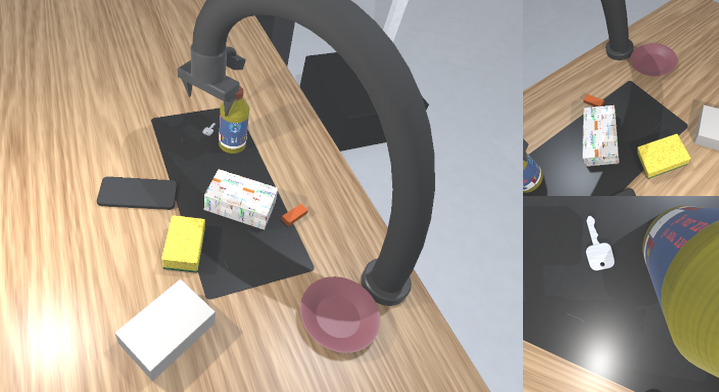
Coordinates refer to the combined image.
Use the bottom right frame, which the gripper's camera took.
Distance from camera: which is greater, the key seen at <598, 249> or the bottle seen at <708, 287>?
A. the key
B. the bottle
A
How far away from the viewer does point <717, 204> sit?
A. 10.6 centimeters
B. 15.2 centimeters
B
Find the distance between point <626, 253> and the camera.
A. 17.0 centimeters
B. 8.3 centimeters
A
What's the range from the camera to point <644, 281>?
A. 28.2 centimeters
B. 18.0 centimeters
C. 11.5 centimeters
B
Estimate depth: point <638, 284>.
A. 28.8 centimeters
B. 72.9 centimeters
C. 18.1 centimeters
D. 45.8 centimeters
C
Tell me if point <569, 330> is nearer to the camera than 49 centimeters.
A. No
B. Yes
B
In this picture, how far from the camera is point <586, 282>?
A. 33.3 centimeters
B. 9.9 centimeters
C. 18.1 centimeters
C
